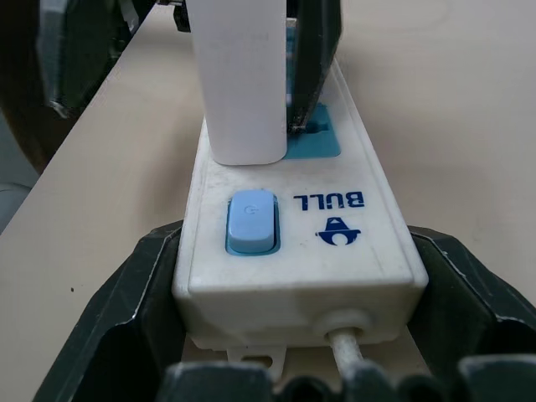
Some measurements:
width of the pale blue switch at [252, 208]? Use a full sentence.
In reality, the pale blue switch at [252, 208] is 11 mm wide.

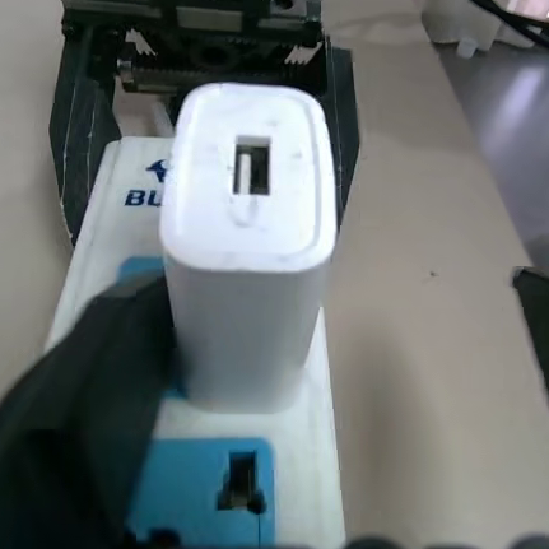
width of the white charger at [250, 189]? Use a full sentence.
In reality, the white charger at [250, 189] is 25 mm wide.

